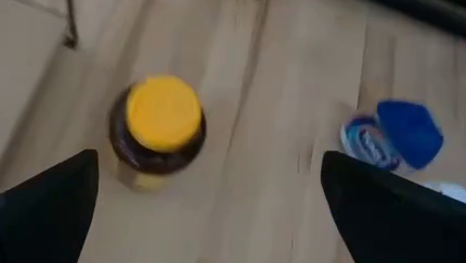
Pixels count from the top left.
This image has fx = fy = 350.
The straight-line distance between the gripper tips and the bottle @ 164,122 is 4.4 inches.
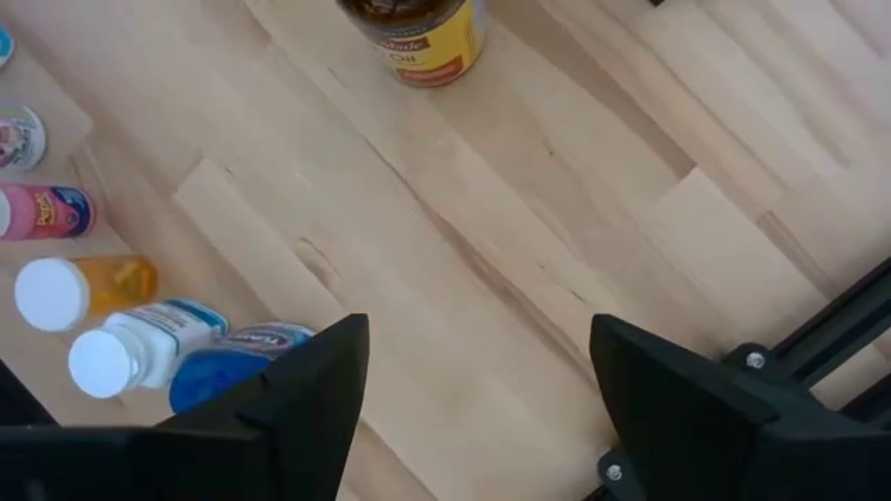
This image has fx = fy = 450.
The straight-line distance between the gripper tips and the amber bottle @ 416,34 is 6.2 inches.
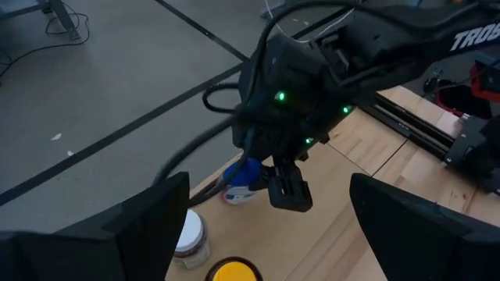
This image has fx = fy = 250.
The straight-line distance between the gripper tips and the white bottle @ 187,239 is 9.3 inches.
